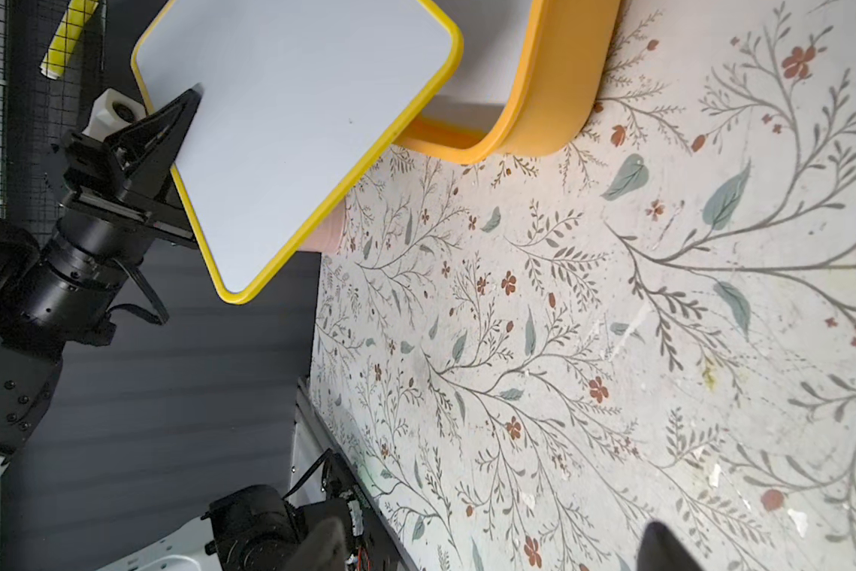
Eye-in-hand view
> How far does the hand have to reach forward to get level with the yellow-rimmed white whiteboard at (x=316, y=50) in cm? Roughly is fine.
28
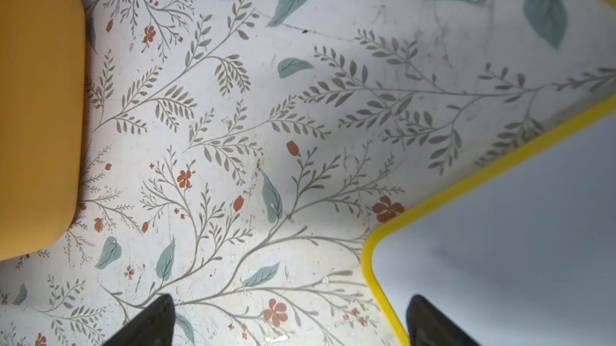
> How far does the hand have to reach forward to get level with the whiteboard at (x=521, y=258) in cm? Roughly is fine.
2
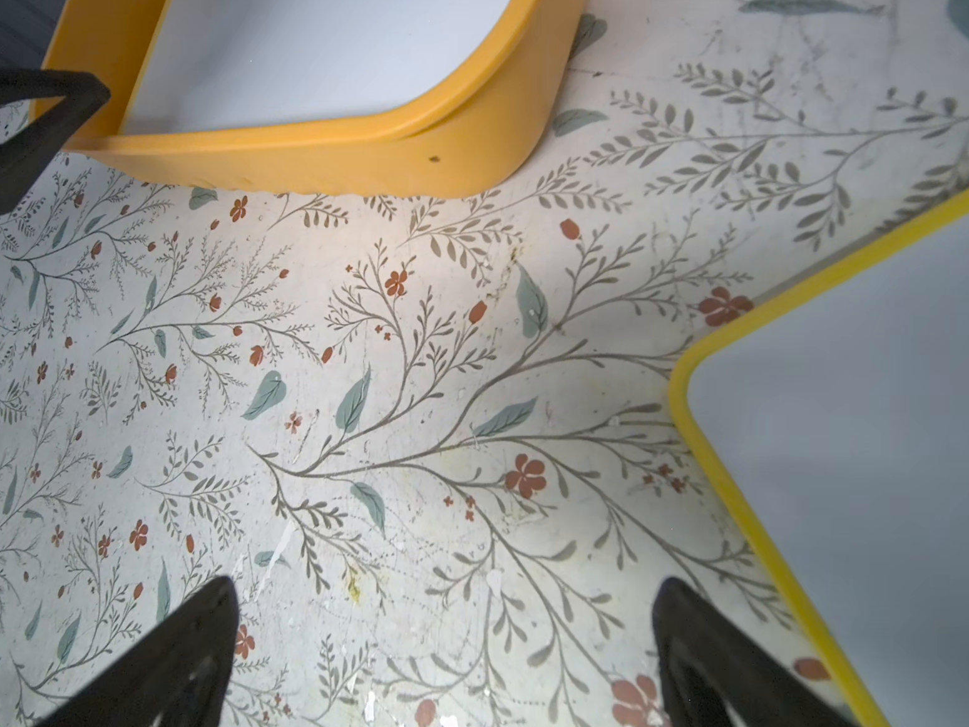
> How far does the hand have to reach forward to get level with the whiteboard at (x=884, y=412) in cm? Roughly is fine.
4
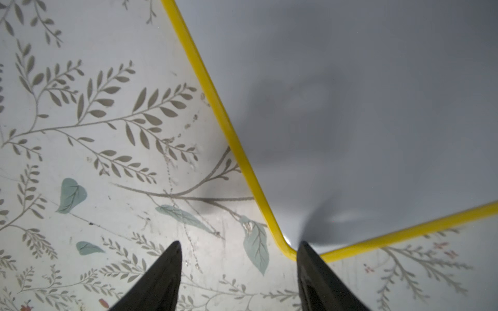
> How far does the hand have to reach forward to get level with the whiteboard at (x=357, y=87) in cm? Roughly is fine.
2
